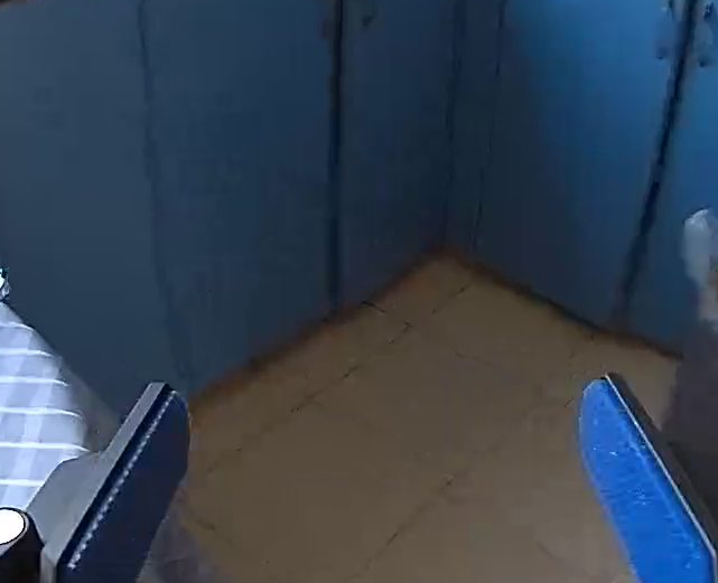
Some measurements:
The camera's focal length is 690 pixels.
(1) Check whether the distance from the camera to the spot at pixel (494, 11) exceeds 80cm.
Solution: yep
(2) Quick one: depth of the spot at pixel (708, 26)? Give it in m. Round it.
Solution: around 0.97m
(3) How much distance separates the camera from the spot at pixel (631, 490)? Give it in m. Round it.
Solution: around 0.10m
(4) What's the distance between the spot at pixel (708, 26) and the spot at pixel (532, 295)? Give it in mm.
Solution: around 717mm
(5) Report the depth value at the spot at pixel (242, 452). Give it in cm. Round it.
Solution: around 113cm
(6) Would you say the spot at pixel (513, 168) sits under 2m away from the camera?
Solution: yep
